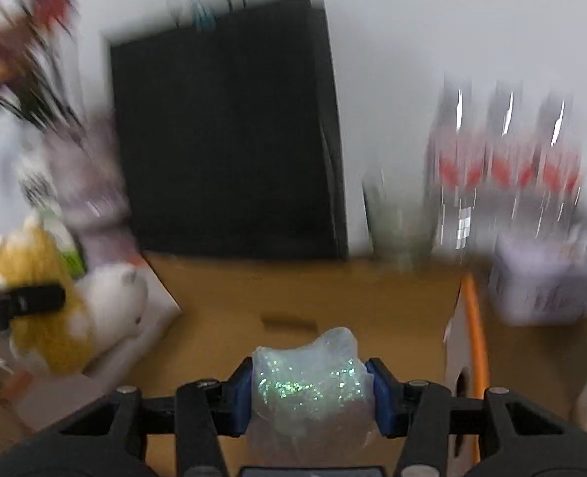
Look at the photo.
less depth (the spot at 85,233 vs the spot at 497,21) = the spot at 497,21
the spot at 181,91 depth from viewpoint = 0.349 meters
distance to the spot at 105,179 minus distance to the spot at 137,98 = 0.065 meters
